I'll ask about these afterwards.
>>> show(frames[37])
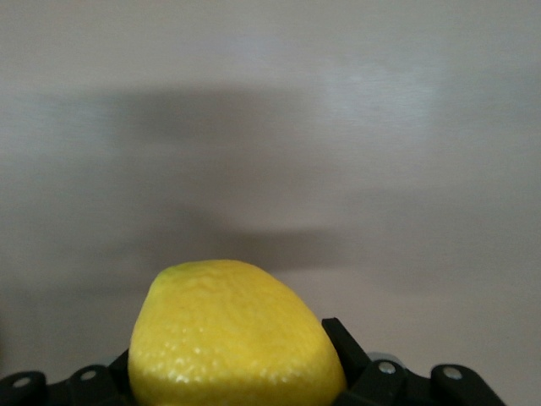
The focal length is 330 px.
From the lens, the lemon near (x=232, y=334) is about 10.4 cm away.
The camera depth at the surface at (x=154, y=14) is 20.3 cm.
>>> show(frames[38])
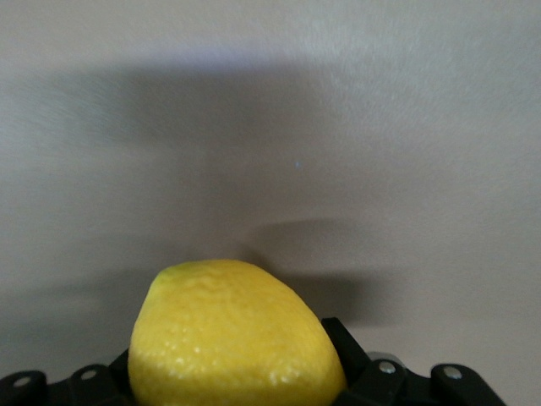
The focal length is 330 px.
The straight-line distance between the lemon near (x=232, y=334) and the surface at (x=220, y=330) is 0.4 cm.
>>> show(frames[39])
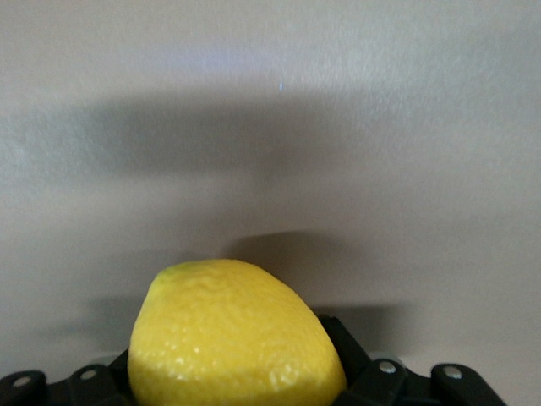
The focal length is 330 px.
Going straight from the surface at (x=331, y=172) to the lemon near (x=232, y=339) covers 7.0 cm.
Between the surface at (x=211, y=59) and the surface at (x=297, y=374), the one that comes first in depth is the surface at (x=297, y=374).
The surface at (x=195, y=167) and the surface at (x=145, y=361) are 7.1 cm apart.
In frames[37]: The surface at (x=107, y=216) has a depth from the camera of 23.8 cm.
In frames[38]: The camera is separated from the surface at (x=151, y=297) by 11.9 cm.
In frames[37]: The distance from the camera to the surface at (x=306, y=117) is 21.4 cm.
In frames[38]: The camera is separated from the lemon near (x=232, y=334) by 10.2 cm.
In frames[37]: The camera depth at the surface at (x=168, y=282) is 12.6 cm.
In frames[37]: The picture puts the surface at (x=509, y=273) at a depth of 23.6 cm.
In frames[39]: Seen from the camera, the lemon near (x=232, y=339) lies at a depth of 9.9 cm.
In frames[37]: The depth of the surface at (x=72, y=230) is 24.2 cm.
